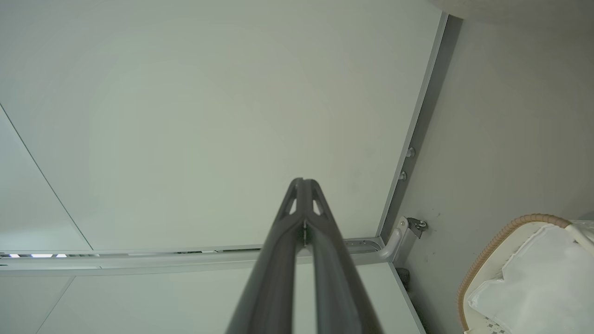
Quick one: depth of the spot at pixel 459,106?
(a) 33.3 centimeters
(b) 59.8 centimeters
b
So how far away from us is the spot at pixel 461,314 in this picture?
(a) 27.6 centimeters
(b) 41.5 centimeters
b
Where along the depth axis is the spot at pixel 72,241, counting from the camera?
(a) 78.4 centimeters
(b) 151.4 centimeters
a
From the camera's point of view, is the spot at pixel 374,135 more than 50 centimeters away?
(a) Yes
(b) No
a
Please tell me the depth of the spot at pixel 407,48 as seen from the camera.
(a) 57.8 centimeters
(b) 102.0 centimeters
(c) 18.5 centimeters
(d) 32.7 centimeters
a
